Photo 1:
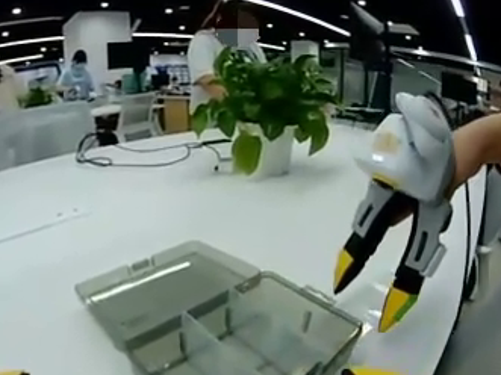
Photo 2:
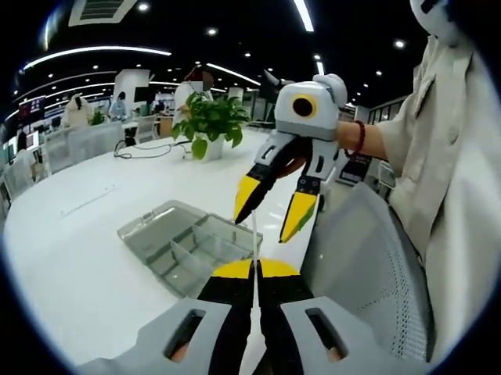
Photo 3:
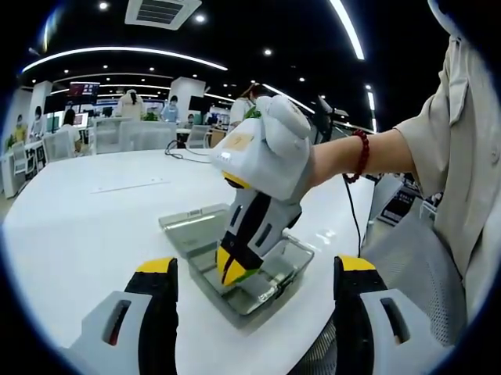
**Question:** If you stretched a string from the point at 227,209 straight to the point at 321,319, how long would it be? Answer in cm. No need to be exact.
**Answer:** 29

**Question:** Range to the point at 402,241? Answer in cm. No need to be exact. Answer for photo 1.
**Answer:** 50

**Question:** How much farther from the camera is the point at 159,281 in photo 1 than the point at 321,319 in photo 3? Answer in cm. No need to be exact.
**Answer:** 15

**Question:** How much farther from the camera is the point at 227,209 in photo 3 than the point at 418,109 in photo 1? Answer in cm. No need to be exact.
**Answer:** 16

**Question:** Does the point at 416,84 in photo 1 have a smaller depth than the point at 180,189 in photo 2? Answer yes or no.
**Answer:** No.

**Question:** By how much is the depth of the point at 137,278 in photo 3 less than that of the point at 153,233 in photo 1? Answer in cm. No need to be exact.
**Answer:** 40

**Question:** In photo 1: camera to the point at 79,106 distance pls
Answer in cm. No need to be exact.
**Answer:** 109

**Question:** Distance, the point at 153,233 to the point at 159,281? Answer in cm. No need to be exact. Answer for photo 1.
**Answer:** 17

